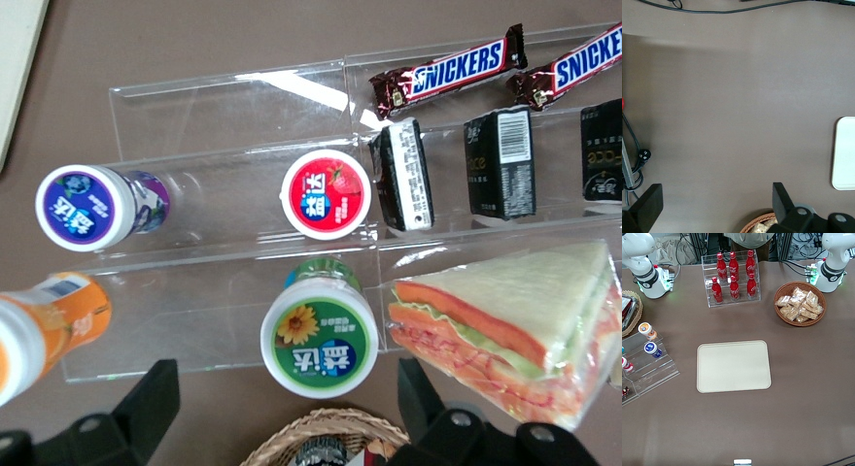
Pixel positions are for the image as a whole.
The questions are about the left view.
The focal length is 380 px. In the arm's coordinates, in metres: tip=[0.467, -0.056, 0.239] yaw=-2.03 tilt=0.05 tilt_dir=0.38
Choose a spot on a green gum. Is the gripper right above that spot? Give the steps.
Green gum: at (319, 337)
Spot straight below the gripper: (295, 344)
Error right in the image: about 0.011 m
Error up in the image: about 0.003 m
Image right, in the arm's axes = (cos(yaw), sin(yaw)) = (cos(-2.03), sin(-2.03)) = (-0.443, -0.896)
Image up, in the arm's axes = (-sin(yaw), cos(yaw)) = (0.896, -0.443)
Move = error right * image right + error up * image up = 0.011 * (-0.443, -0.896) + 0.003 * (0.896, -0.443) = (-0.002, -0.011) m
Target = tip + move = (0.467, -0.056) + (-0.002, -0.011) = (0.465, -0.067) m
Length of the move = sqrt((-0.002)^2 + (-0.011)^2) = 0.011 m
Lined up (within 0.02 m)? 0.011 < 0.02, so yes
